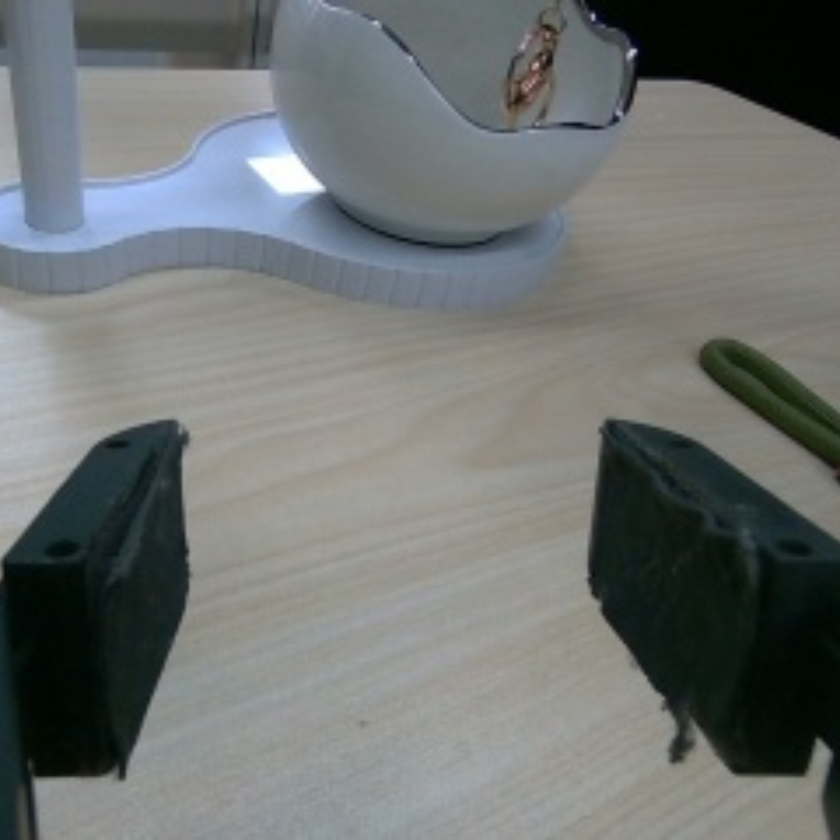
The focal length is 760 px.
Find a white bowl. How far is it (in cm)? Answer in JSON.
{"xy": [386, 68], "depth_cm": 23.3}
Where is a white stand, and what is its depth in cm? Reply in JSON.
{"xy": [197, 215], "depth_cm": 28.0}
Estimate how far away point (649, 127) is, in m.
0.529
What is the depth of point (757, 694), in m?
0.070
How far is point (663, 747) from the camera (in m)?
0.159
